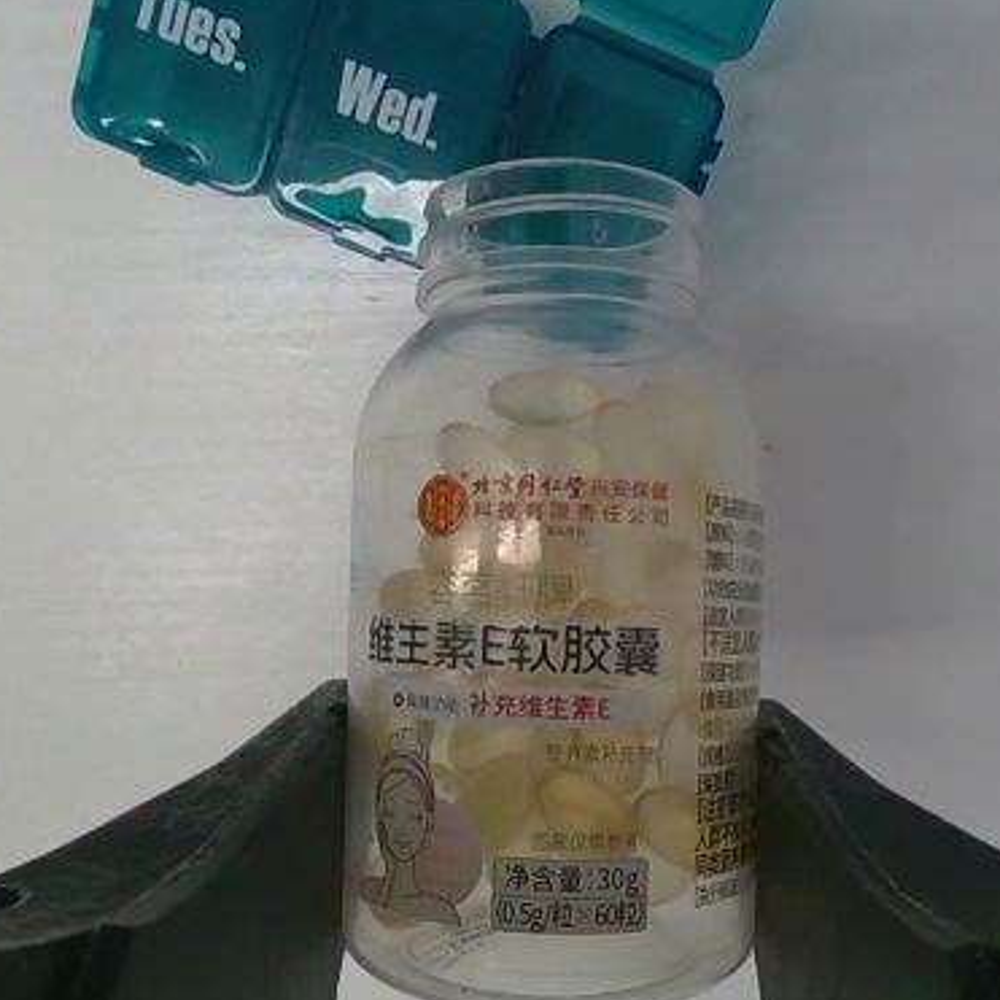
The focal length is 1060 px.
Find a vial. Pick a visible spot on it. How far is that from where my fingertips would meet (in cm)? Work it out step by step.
Where the fingertips would meet: pixel (550, 714), depth ≈ 14.9 cm
Vial: pixel (556, 518), depth ≈ 10.8 cm
Forward = object depth - fingertip depth = 10.8 - 14.9 = -4.1 cm
Right of the fingertips ≈ 0.1 cm
Down from the fingertips ≈ -2.5 cm
Total distance = sqrt(forward^2 + right^2 + down^2) = sqrt((-4.1)^2 + 0.1^2 + (-2.5)^2) = 4.8 cm
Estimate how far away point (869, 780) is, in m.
0.107
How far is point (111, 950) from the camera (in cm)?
6.9
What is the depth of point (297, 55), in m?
0.143
